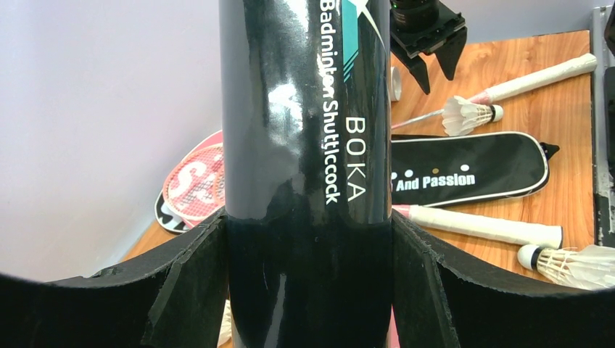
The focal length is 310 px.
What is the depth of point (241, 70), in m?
0.102
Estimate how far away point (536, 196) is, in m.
0.391
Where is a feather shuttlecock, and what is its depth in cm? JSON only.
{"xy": [582, 270], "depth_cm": 27.8}
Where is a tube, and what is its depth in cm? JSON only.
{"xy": [306, 101], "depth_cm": 9.7}
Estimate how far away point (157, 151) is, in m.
0.677
